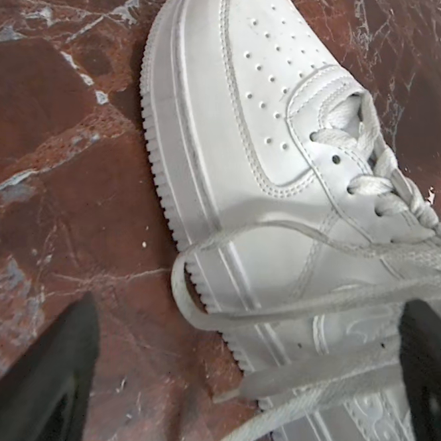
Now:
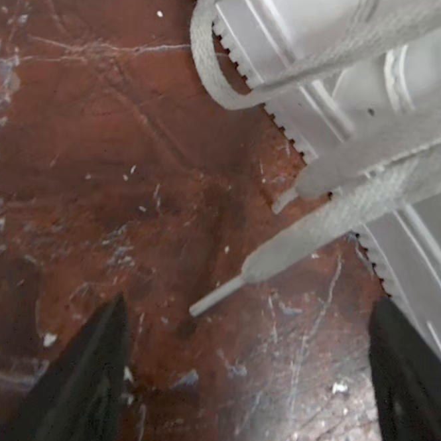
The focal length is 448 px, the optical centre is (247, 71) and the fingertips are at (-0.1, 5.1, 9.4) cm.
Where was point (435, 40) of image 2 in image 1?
[342, 314]
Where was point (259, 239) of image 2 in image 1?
[209, 430]
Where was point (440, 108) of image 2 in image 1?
[344, 356]
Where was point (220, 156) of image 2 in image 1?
[180, 360]
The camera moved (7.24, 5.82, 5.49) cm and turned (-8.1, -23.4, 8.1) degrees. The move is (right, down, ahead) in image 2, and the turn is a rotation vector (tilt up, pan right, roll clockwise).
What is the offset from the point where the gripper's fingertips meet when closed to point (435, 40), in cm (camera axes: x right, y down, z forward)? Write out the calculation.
In image 1: (342, 314)
Lens distortion: small, but non-square pixels can throw off triangulation
Estimated depth ≈ 9.5 cm
Right of the camera = (x − centre x) × depth ÷ focal length = (435 − 247) × 9.5 ÷ 448 = 4.0 cm
Down from the camera = (y − centre y) × depth ÷ focal length = (40 − 71) × 9.5 ÷ 448 = -0.7 cm
Offset = (right, down, depth) − fingertips = (4.0, -0.7, 9.5) − (-0.1, 5.1, 9.4) = (4.1, -5.8, 0.1) cm
Is that point where the fingertips would close? no
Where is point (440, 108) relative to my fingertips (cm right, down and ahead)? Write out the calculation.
In image 1: (344, 356)
Lens distortion: small, but non-square pixels can throw off triangulation
Estimated depth ≈ 9.0 cm
Right of the camera = (x − centre x) × depth ÷ focal length = (440 − 247) × 9.0 ÷ 448 = 3.9 cm
Down from the camera = (y − centre y) × depth ÷ focal length = (108 − 71) × 9.0 ÷ 448 = 0.7 cm
Offset = (right, down, depth) − fingertips = (3.9, 0.7, 9.0) − (-0.1, 5.1, 9.4) = (4.0, -4.4, -0.4) cm
Is that point where the fingertips would close? no
